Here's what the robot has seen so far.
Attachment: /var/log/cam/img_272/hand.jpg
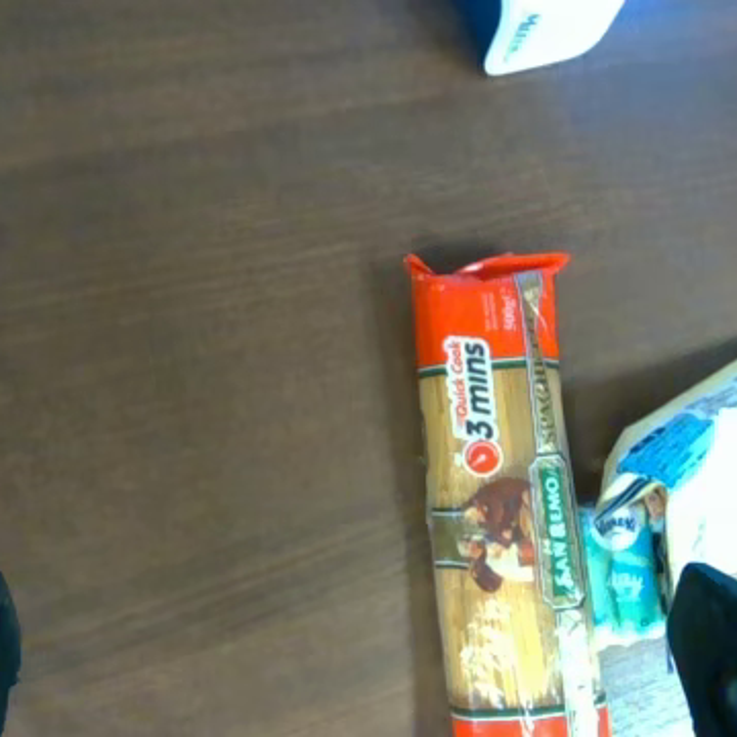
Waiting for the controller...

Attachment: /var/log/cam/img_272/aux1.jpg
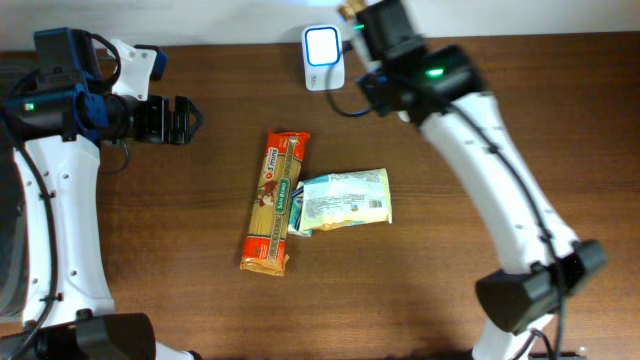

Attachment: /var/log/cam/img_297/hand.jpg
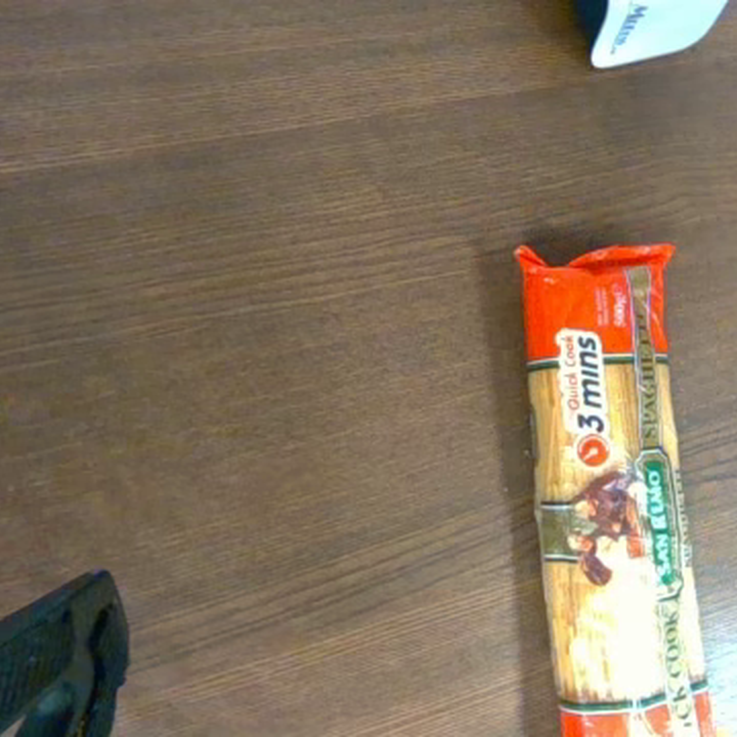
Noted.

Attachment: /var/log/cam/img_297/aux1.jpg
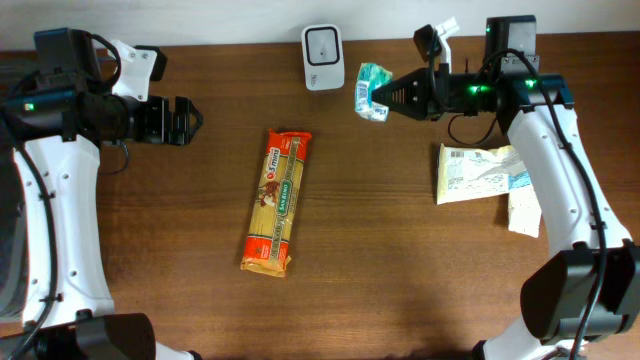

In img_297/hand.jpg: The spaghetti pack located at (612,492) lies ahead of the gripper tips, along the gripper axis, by 21.8 centimeters.
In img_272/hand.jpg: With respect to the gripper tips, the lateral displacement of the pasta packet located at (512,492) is 8.8 centimeters right.
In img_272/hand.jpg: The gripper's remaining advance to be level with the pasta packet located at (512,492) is 21.9 centimeters.
